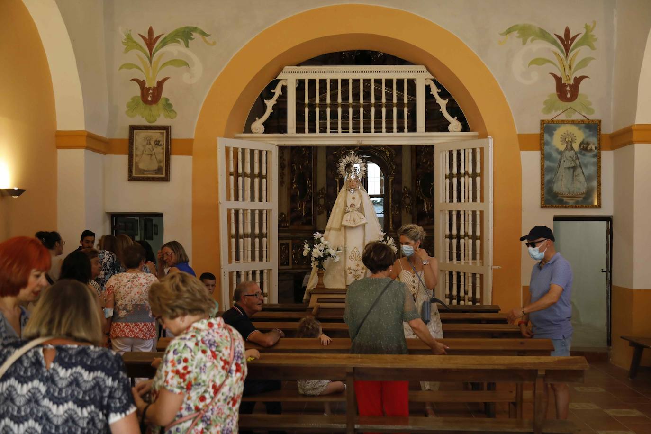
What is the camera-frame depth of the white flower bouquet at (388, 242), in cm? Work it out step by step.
Edge pixels: (380, 235), (397, 248)
True span across the view ≈ 32.8 cm
Span in the image = √((397 − 380)² + (248 − 235)²) = 21 px
Focal length ≈ 630 px
Distance = focal length × true span ÷ span in the image = 630 × 32.8 ÷ 21 = 984.0 cm
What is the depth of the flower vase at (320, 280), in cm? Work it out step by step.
Edge pixels: (321, 268), (320, 288)
True span across the view ≈ 30.0 cm
Span in the image = √((321 − 320)² + (288 − 268)²) = 20 px
Distance = focal length × true span ÷ span in the image = 630 × 30.0 ÷ 20 = 945.0 cm
